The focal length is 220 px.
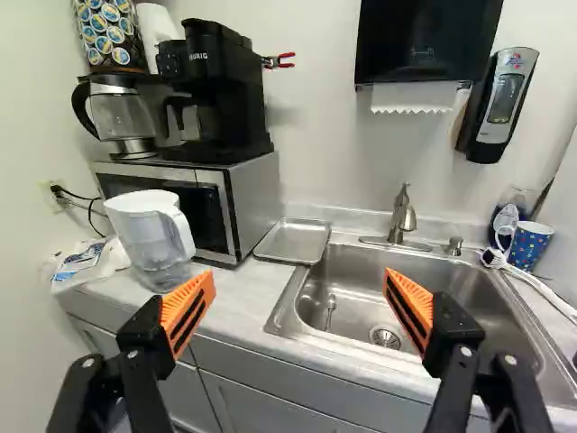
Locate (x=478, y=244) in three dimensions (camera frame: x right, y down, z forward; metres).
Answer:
(0.662, 0.072, 0.780)

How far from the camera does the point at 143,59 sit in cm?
72.8

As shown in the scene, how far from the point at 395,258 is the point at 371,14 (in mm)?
690

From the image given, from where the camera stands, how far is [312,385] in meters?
0.469

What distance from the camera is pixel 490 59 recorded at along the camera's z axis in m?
0.544

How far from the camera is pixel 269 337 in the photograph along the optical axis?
47.5cm

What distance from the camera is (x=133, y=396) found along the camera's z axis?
8.5 cm

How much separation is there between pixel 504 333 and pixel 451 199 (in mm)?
444

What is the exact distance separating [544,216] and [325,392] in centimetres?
81.9

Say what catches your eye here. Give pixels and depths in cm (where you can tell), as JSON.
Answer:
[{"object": "blue patterned cup", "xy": [529, 245], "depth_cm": 60.5}, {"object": "faucet", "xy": [402, 216]}, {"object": "sink", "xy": [361, 280], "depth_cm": 83.1}, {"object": "white cord", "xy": [541, 288]}, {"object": "microwave", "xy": [248, 203], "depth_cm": 66.6}, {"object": "metal tray", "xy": [293, 241], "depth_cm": 83.1}]

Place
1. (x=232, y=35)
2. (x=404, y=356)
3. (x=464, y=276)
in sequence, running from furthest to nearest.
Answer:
1. (x=464, y=276)
2. (x=232, y=35)
3. (x=404, y=356)

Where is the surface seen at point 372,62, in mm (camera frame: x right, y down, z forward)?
(181, -392, 513)

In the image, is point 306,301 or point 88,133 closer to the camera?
point 306,301

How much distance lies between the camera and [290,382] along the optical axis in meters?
0.489

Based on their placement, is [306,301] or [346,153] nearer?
[306,301]

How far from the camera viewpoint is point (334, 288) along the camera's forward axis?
850mm

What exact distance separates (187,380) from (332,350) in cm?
51.4

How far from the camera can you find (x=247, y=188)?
0.648m
